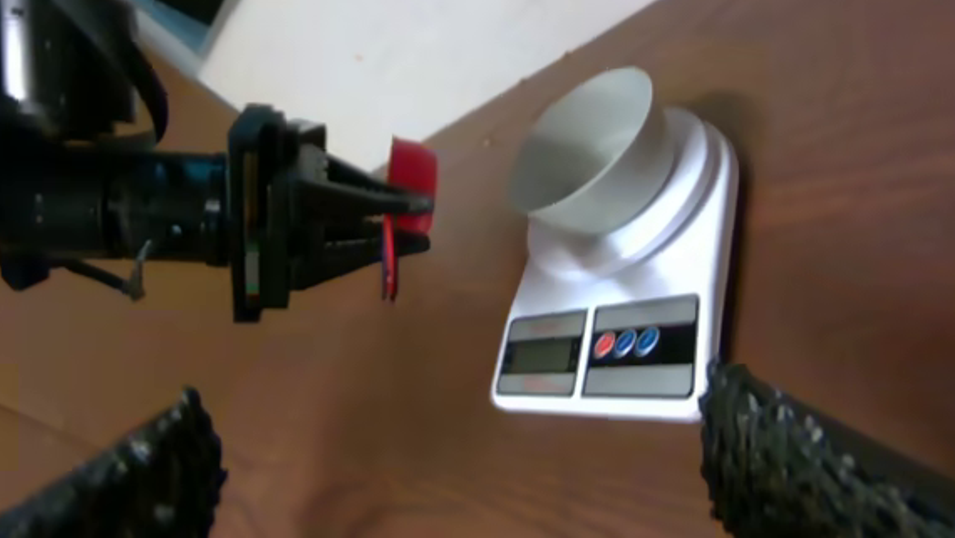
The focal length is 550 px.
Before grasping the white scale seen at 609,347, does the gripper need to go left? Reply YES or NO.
NO
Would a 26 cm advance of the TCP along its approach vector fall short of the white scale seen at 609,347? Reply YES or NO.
NO
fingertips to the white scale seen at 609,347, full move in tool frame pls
9.0 cm right, then 11.0 cm down, then 17.4 cm forward
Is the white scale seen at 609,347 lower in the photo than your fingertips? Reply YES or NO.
NO
